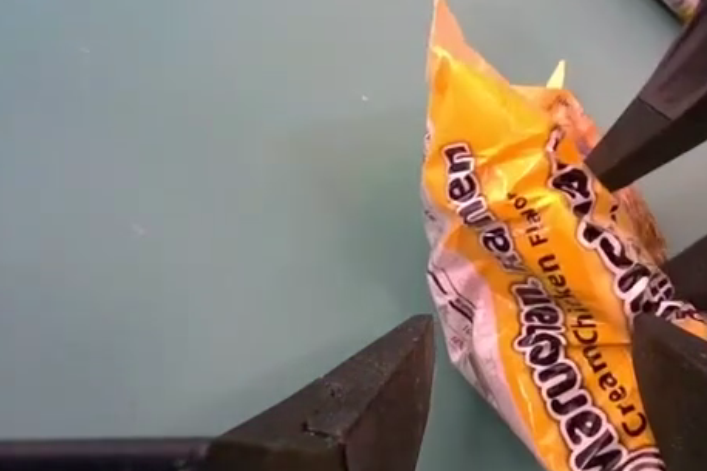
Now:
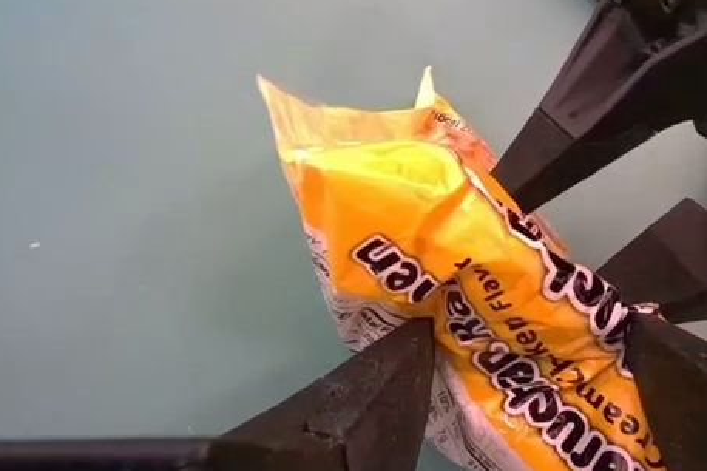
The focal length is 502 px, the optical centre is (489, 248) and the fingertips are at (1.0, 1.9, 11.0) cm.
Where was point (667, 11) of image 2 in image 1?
out of view
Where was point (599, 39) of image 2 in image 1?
[697, 34]
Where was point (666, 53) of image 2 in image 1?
out of view
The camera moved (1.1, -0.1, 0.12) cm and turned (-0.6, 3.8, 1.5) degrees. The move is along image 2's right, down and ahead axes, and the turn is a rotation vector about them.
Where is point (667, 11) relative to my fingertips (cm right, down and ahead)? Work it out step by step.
Same point in image 1: out of view, so can't triangulate
Depth by eye ~ 10.1 cm
Right of the camera = (x - centre x) * depth / focal length = (667 - 489) * 10.1 / 502 = 3.6 cm
Down from the camera = (y - centre y) * depth / focal length = (11 - 248) * 10.1 / 502 = -4.8 cm
Offset = (right, down, depth) - fingertips = (3.6, -4.8, 10.1) - (1.0, 1.9, 11.0) = (2.6, -6.7, -0.9) cm
Between the fingers? no
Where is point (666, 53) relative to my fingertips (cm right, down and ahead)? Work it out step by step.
Same point in image 1: out of view, so can't triangulate
Depth by eye ~ 9.8 cm
Right of the camera = (x - centre x) * depth / focal length = (666 - 489) * 9.8 / 502 = 3.5 cm
Down from the camera = (y - centre y) * depth / focal length = (53 - 248) * 9.8 / 502 = -3.8 cm
Offset = (right, down, depth) - fingertips = (3.5, -3.8, 9.8) - (1.0, 1.9, 11.0) = (2.5, -5.7, -1.2) cm
Between the fingers? no
